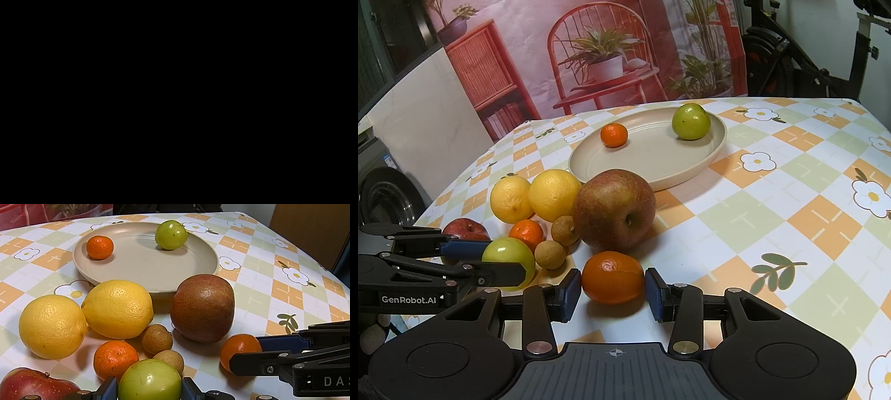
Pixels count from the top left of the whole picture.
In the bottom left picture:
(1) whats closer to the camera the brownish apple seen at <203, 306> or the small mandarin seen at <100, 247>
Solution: The brownish apple.
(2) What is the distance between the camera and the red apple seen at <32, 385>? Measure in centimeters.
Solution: About 12.4 cm.
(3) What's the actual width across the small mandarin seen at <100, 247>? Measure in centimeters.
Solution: About 3.9 cm.
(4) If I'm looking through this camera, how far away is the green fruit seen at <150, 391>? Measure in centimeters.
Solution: About 13.5 cm.
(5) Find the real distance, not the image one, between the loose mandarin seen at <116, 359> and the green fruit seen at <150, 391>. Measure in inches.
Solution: About 2.1 in.
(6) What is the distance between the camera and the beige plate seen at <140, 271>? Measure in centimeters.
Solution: About 30.9 cm.
